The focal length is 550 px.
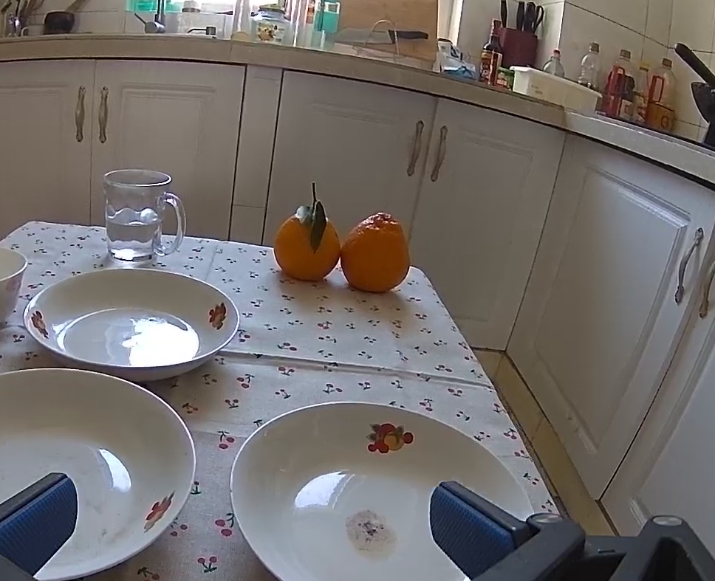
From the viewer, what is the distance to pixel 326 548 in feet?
0.930

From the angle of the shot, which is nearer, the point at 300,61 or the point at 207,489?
the point at 207,489

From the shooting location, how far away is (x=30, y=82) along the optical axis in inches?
44.49

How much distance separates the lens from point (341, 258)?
65.4 centimetres

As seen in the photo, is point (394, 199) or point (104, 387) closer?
point (104, 387)

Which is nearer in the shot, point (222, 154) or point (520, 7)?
point (222, 154)

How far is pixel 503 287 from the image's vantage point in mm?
1538

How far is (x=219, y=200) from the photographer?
1338 millimetres

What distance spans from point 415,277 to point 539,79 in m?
0.922

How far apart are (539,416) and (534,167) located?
0.646 metres

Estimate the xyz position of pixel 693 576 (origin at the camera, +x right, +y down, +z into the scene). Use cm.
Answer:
(5.8, 4.3, 6.9)

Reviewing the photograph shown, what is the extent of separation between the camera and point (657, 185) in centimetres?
99.3

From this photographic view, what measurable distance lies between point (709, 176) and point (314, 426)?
2.770ft

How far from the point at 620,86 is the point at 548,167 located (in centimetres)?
43.5

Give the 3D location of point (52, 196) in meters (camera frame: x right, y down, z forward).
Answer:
(-0.775, -0.265, 1.260)

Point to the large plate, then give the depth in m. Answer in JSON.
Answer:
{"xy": [37, 455], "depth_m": 0.284}

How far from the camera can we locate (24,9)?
1383 millimetres

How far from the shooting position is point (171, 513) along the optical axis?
0.796 feet
